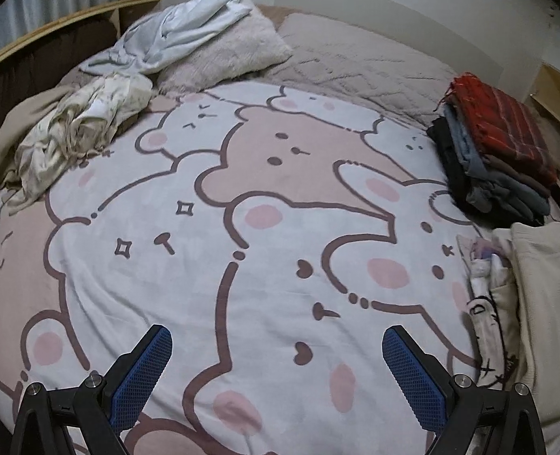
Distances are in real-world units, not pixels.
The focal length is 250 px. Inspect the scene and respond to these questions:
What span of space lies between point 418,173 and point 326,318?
382 mm

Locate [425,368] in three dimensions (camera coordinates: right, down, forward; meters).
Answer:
(0.053, 0.048, 0.068)

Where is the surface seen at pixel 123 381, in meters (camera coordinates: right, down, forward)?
(-0.053, 0.050, 0.060)

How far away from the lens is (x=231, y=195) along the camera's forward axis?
0.339 metres

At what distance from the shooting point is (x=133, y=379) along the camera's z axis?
6.4 cm

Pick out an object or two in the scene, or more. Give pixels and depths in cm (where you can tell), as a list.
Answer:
- pale blue garment (179,34)
- fluffy pillow (228,54): 53.2 cm
- cream floral garment (82,131): 32.7 cm
- bear-print bedspread (236,228): 30.3 cm

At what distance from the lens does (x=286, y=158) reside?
409mm

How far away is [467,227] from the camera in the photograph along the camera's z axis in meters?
0.380

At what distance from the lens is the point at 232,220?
311 mm

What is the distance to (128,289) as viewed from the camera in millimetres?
232

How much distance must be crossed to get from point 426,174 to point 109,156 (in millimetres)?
634

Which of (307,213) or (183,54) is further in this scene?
(183,54)

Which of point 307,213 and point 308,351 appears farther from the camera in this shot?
point 307,213

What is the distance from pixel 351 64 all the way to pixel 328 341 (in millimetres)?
722

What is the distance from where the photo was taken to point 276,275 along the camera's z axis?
26.9 cm

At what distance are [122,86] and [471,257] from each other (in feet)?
2.392

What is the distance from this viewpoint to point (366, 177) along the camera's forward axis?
40.9 cm

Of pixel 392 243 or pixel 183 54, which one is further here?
pixel 183 54
